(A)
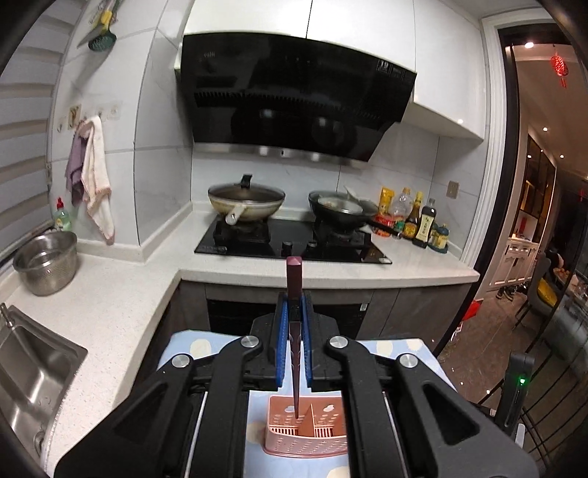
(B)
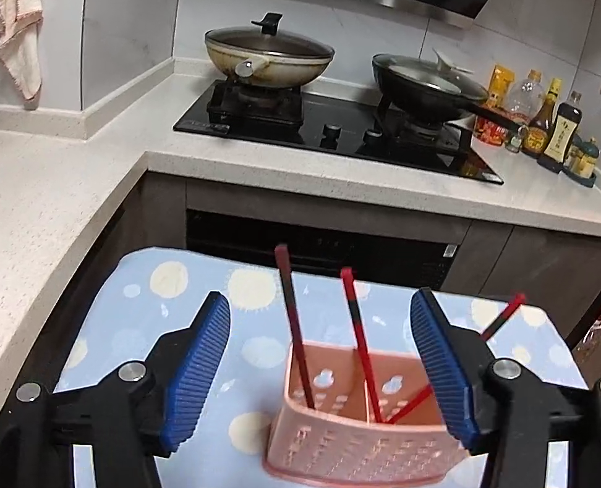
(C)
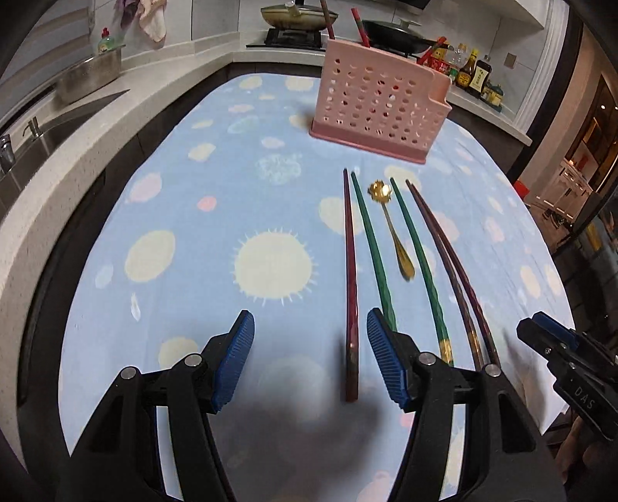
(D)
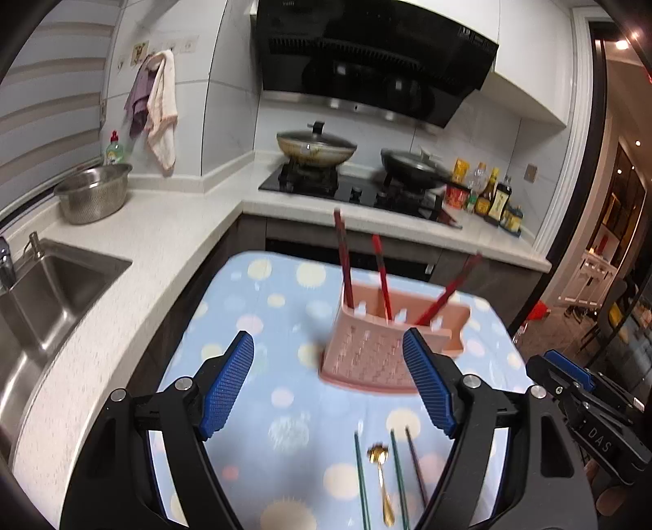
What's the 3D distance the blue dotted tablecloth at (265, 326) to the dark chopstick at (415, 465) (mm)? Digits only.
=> 318
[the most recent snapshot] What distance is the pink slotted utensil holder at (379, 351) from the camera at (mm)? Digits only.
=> 287
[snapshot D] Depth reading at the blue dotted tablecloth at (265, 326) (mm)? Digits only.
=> 400
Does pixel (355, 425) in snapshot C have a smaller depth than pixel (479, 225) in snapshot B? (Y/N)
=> Y
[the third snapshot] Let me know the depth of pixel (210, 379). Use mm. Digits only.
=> 69
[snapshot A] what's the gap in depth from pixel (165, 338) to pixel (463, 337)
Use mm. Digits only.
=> 1006
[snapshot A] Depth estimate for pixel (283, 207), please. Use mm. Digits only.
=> 1219
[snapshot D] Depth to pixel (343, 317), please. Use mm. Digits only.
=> 271
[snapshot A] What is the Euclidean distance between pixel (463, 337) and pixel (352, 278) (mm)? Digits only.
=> 1741
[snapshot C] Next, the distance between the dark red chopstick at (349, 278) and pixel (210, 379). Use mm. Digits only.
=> 138
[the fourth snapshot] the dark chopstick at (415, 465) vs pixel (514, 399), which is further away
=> dark chopstick at (415, 465)
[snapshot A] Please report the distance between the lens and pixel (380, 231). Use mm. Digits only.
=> 1155
